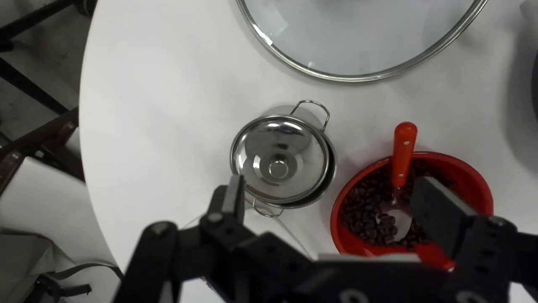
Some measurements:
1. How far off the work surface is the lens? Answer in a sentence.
It's 33.4 cm up.
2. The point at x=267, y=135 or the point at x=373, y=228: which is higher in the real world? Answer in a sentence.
The point at x=267, y=135 is higher.
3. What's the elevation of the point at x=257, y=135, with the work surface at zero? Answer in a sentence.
It's 6.7 cm up.
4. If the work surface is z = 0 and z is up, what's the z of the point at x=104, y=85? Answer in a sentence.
It's 0.0 cm up.
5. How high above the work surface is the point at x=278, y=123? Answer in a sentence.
Its height is 6.5 cm.
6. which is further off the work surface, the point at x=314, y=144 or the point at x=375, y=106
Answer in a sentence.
The point at x=314, y=144 is higher.
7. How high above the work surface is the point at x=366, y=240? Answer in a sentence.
It's 2.2 cm up.
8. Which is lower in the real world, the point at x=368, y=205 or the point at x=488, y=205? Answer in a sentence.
The point at x=368, y=205 is lower.
